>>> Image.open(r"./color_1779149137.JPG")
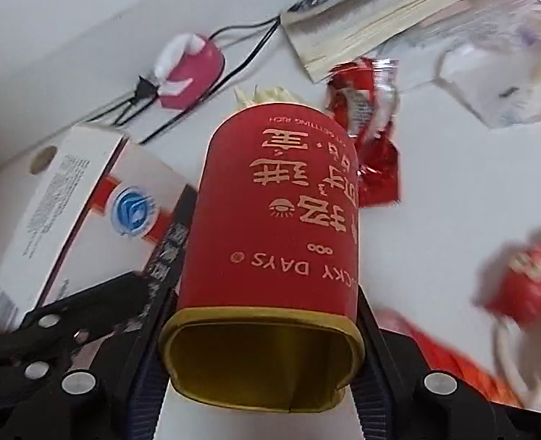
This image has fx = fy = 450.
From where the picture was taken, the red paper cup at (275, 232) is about 9.8 centimeters away.
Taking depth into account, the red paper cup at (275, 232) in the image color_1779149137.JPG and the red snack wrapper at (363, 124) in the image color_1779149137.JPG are 22.5 centimeters apart.
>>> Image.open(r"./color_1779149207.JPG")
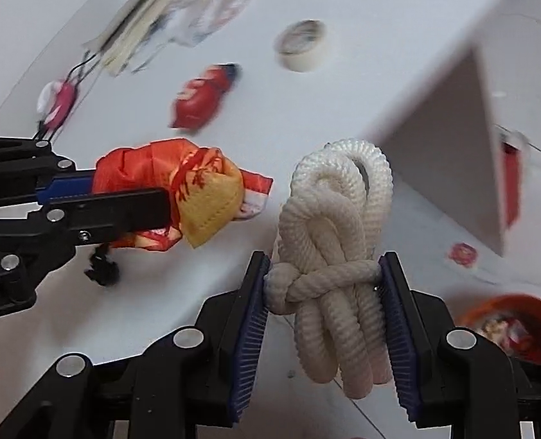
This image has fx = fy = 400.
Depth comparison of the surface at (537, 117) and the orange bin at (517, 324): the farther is the surface at (537, 117).
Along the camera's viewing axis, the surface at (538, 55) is 92.8 centimeters out.
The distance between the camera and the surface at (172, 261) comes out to 31.4 centimeters.
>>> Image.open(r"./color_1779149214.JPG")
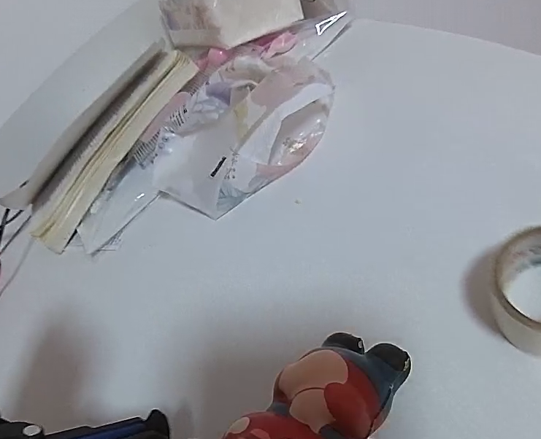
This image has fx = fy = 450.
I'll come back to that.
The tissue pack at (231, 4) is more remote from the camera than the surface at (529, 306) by 20.4 centimeters.
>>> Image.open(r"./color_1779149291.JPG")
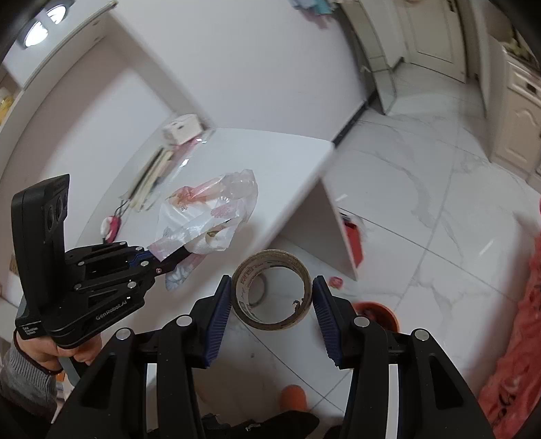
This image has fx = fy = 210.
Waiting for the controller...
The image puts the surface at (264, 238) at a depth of 27.6 centimeters.
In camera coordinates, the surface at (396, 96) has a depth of 134.9 centimeters.
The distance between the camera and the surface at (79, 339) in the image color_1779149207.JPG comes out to 34.2 centimeters.
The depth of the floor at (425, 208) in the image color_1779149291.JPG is 84.4 centimeters.
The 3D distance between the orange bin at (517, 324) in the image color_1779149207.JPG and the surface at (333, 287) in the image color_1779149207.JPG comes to 77.9 centimeters.
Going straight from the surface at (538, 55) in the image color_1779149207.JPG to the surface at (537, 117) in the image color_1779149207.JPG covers 24.7 centimeters.
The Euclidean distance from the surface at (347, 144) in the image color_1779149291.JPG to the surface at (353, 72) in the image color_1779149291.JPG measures 56.9 centimeters.
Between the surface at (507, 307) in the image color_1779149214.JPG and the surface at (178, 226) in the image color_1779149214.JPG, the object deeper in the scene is the surface at (178, 226) in the image color_1779149214.JPG.
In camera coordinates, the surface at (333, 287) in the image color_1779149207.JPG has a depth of 10.7 centimeters.
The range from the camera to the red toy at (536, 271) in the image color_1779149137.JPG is 21.2 centimeters.
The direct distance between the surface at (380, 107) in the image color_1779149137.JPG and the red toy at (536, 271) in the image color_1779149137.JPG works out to 14.7 centimeters.
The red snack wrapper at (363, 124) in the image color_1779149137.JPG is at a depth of 30.3 centimeters.
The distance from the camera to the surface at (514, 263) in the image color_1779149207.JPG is 78.4 centimeters.
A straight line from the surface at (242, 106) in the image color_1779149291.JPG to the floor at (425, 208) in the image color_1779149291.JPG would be 97.7 centimeters long.
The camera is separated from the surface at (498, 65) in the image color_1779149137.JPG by 30.8 centimeters.
